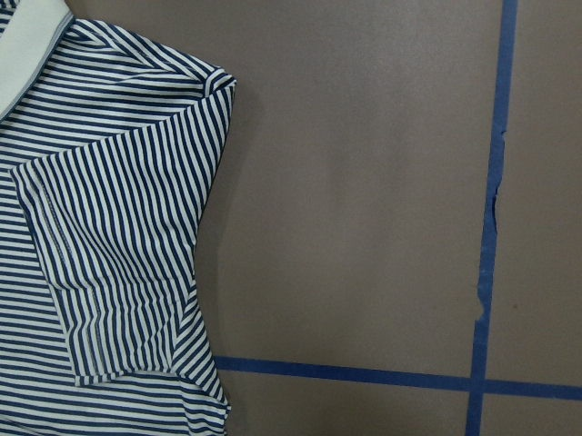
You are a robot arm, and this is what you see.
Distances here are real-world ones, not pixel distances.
direct distance the spot at <304, 232>–the spot at <360, 299> - 2.4 in
sensor-to-spot at <281, 319> distance - 11.7 in
the spot at <121, 155> depth estimate - 11.8 in
viewer distance to the spot at <165, 216> - 11.4 in
the spot at <117, 219> z distance from camera - 11.6 in
camera-to-spot at <272, 233> distance - 11.7 in
